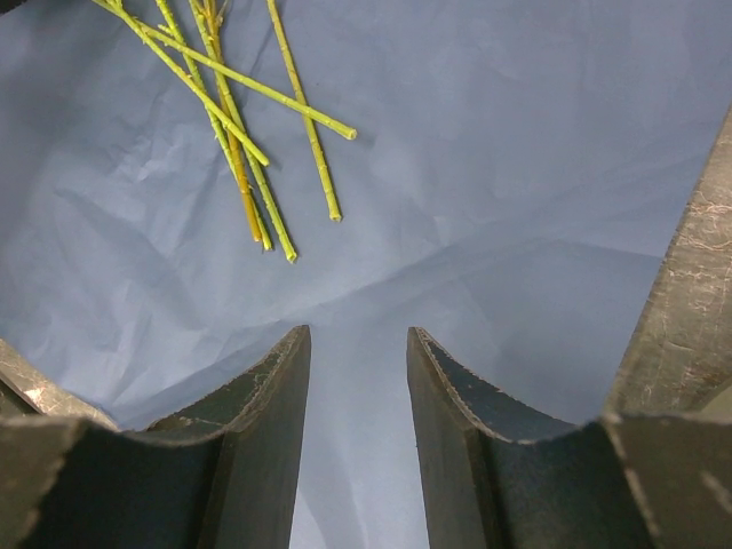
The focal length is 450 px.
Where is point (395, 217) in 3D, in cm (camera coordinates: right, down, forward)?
(1.8, -3.4, 26.2)

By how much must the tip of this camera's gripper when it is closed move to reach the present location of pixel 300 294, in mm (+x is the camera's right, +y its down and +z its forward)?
(-37, -9, 126)

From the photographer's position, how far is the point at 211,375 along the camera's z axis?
287 mm

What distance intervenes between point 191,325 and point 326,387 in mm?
103

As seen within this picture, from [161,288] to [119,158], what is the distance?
10.8cm

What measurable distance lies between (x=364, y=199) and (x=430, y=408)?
187mm

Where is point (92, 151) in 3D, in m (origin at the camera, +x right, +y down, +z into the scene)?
(-0.208, -0.095, 0.338)

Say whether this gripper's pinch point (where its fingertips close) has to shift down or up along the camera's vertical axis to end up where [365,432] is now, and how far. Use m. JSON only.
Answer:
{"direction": "down", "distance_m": 0.069}

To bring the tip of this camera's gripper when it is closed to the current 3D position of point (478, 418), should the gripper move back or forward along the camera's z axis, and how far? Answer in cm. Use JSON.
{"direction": "back", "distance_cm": 7.3}

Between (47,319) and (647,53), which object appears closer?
(647,53)

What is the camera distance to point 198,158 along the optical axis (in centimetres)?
30.8

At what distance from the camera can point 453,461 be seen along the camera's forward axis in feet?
0.248

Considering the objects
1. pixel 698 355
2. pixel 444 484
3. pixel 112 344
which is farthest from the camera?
pixel 112 344

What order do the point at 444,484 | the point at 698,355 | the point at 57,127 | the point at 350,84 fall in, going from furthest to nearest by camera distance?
the point at 57,127 > the point at 350,84 > the point at 698,355 > the point at 444,484

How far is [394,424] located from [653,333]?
141 millimetres

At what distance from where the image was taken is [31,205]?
1.153ft

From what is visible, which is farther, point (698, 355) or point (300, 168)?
point (300, 168)

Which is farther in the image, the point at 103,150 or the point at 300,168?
the point at 103,150

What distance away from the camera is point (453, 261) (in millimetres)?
249

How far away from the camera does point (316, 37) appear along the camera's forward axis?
0.290 m

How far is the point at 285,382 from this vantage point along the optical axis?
9.9cm

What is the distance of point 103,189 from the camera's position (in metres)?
0.330

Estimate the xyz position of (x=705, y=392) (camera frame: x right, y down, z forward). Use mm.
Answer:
(161, 55, 208)

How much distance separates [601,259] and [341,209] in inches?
5.74

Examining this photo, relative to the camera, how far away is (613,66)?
235 millimetres

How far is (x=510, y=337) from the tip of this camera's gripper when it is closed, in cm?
11.9

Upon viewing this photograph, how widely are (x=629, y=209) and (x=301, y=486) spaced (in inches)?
9.30
